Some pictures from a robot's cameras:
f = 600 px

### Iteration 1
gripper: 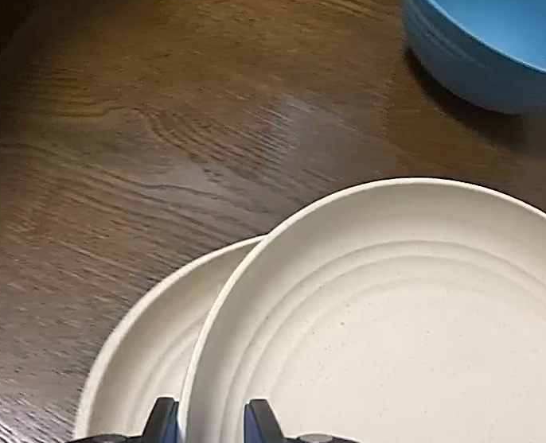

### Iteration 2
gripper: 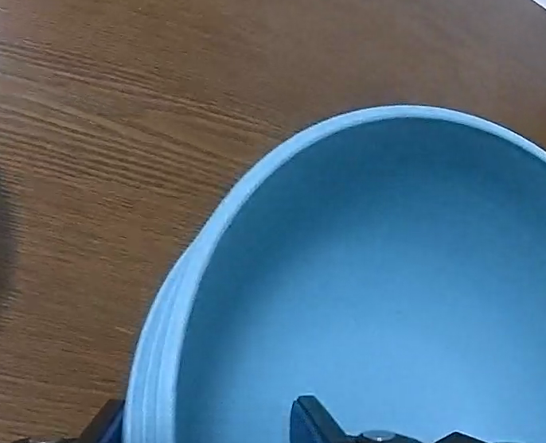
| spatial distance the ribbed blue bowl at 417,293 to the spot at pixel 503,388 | 1.8 inches |
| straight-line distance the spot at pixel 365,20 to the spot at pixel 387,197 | 14.5 inches |
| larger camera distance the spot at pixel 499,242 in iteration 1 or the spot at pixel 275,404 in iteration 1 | The spot at pixel 499,242 in iteration 1 |
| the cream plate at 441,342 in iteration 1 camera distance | 7.7 inches |
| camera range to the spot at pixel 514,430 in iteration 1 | 7.3 inches |
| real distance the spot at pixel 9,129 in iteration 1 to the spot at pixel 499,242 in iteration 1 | 10.1 inches |
